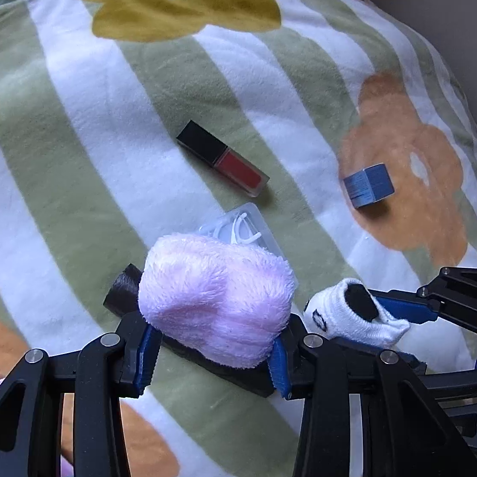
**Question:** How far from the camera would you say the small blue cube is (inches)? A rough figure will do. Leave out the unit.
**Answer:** 9

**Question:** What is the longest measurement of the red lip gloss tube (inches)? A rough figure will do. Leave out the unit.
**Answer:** 3

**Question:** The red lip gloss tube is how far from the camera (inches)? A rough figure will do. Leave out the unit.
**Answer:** 8

